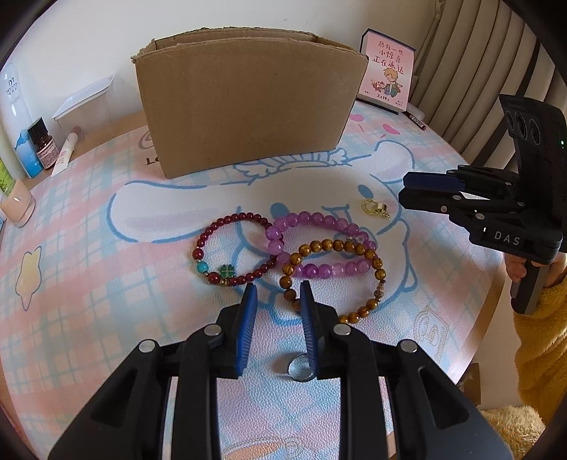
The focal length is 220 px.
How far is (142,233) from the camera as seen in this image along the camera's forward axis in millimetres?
142

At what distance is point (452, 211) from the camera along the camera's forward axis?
11.9 centimetres

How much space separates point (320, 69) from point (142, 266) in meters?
0.194

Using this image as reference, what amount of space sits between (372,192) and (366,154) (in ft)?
0.216

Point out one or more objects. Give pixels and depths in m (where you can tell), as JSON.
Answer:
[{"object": "clear tub", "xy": [85, 106]}, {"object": "open cardboard box", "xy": [248, 106], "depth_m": 0.141}, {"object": "silver ring", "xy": [301, 368]}]

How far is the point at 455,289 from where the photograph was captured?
0.499 feet

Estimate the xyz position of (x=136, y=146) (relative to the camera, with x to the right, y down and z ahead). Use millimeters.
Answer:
(-165, -105, 195)

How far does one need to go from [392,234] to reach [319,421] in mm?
157

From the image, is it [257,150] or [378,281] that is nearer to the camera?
[378,281]

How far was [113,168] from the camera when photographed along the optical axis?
0.173 metres

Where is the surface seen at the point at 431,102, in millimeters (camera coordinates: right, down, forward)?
(405, -362, 393)

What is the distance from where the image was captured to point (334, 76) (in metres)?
0.136

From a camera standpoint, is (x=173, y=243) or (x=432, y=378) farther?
(x=173, y=243)

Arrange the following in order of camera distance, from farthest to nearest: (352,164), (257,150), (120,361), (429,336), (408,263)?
(352,164) → (257,150) → (408,263) → (429,336) → (120,361)

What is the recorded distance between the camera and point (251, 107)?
143mm

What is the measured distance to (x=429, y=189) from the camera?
0.138 m

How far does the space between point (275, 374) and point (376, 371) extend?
0.243 ft

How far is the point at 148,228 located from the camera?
0.145 meters
